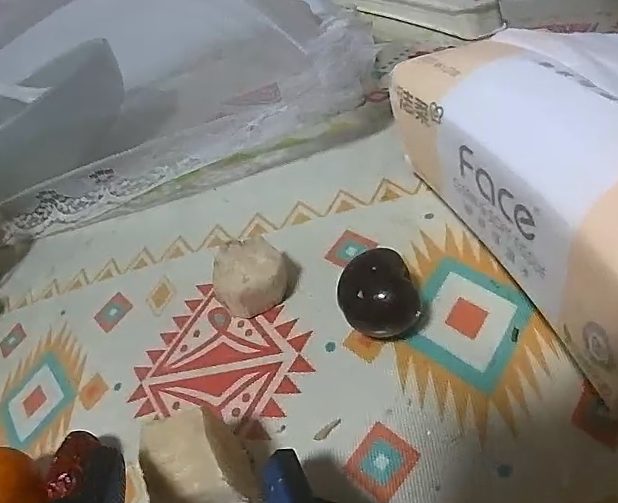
What distance is there between the spot at pixel (216, 20) and the tissue pack near (576, 208) in m? Answer in JSON.
=> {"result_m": 0.203}
which of the tissue pack near (576, 208) and the spot at pixel (93, 238) does the camera see from farther away
Answer in JSON.
=> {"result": "spot at pixel (93, 238)"}
In the actual world, the spot at pixel (295, 195) is how far from the spot at pixel (517, 173) in m? Answer in JSON.
=> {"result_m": 0.125}
what is distance of the spot at pixel (192, 179) to the camera
[m] Answer in JSON.
=> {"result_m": 0.259}
How far apart are the spot at pixel (333, 211) and the spot at pixel (192, 179) in real space, point to point in m? Answer in JSON.
=> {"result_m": 0.091}
